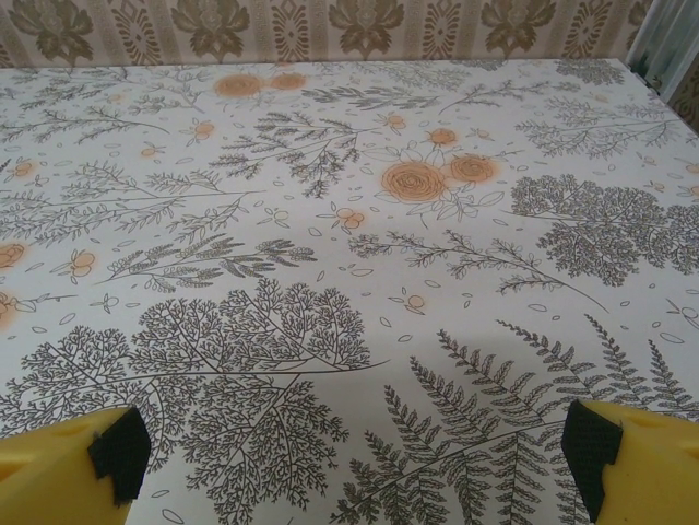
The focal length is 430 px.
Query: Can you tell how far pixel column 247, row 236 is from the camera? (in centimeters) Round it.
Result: 24 centimeters.
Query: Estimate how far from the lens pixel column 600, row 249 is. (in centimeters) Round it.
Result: 23 centimeters.
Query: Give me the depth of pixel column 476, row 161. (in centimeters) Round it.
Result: 28 centimeters.
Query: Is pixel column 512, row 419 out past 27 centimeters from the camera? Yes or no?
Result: No.
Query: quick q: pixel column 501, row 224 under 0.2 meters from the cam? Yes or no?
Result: No.
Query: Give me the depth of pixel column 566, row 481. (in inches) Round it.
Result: 6 inches.
